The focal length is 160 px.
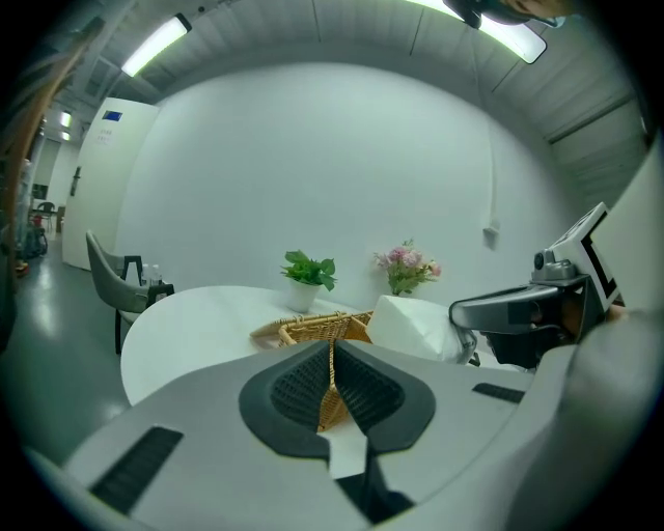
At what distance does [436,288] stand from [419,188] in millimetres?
470

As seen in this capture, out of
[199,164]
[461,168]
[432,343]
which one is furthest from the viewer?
[199,164]

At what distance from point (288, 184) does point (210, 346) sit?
2.268ft

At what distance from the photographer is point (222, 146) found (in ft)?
2.21

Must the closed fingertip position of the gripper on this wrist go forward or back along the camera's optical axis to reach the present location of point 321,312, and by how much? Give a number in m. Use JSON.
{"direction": "forward", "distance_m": 0.418}

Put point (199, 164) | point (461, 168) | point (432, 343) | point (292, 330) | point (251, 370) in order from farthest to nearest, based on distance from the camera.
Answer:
point (199, 164), point (461, 168), point (292, 330), point (432, 343), point (251, 370)

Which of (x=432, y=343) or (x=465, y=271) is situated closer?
(x=432, y=343)

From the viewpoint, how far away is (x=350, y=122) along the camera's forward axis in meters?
0.62

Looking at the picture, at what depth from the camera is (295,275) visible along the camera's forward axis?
44.6cm

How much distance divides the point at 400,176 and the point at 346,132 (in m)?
0.35

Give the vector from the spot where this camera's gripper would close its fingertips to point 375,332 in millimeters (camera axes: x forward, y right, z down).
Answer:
(55, 40, 23)

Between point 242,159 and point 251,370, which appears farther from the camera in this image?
point 242,159

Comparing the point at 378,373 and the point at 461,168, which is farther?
the point at 461,168

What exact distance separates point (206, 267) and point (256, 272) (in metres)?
0.32

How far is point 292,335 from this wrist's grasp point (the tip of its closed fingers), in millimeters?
153

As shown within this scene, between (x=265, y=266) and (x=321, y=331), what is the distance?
0.52 metres

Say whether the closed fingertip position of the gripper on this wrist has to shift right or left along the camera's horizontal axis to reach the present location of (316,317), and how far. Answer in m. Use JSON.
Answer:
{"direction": "left", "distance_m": 0.036}

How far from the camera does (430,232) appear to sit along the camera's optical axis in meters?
0.63

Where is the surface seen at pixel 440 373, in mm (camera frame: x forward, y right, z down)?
(49, 45, 45)

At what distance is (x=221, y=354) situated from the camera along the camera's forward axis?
0.704ft

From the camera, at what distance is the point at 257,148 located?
66.9cm

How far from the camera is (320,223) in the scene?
66.9 cm

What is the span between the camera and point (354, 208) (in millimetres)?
652

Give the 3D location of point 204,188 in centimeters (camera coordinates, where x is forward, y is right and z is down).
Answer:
(69.6, -72.4, -43.7)

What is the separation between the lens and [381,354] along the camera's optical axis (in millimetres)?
79

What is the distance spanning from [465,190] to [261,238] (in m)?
1.03

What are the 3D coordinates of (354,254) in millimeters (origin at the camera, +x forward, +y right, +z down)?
(666, 95, -44)
